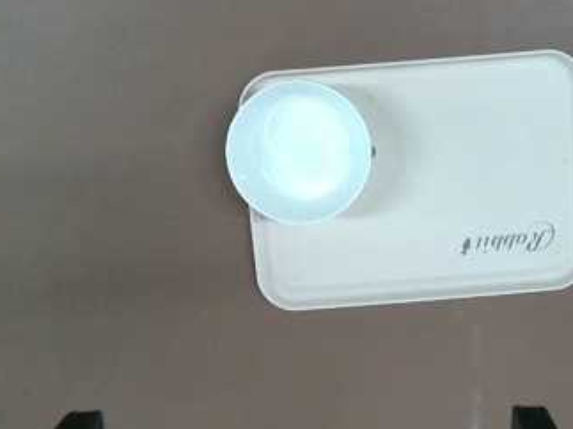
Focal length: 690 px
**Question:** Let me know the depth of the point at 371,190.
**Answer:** about 618 mm

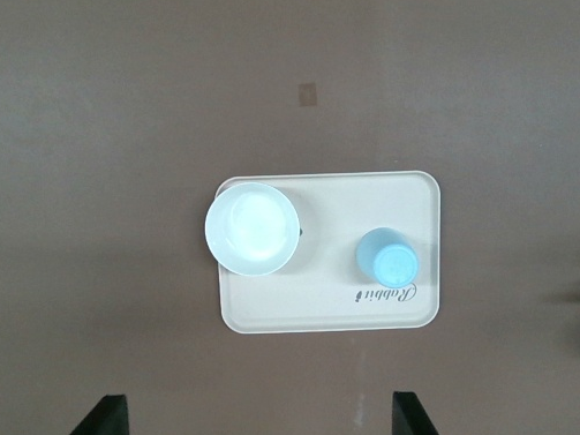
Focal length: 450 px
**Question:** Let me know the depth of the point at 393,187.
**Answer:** about 611 mm

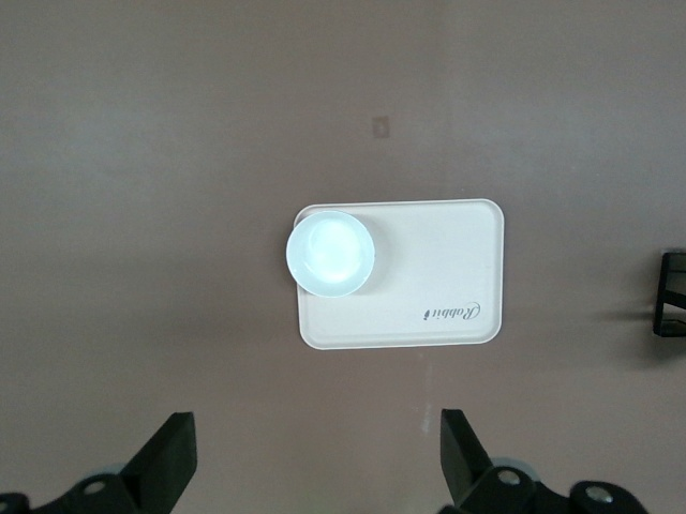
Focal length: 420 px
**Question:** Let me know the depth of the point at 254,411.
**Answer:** about 656 mm

